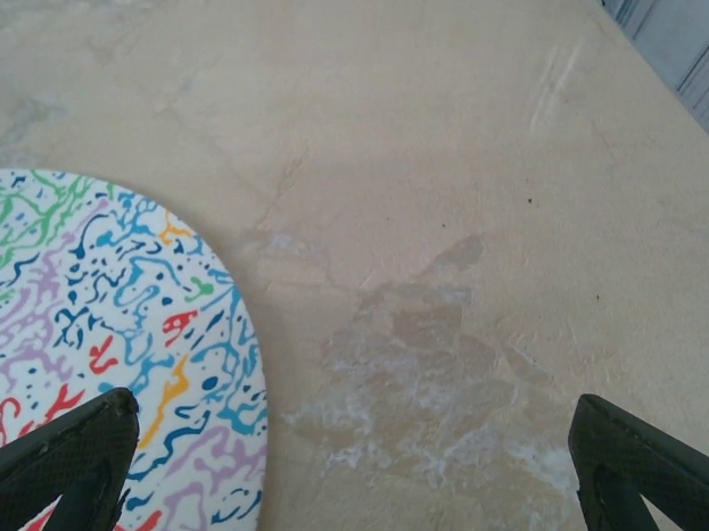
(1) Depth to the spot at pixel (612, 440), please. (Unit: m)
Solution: 0.080 m
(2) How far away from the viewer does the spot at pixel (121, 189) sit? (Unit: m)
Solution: 0.199 m
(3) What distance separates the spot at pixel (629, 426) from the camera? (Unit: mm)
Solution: 78 mm
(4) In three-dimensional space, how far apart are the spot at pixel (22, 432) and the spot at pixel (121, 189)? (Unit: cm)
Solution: 10.4 cm
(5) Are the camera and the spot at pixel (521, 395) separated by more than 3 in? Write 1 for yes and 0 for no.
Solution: 1
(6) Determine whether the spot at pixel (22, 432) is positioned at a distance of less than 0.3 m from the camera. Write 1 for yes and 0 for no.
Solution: 1
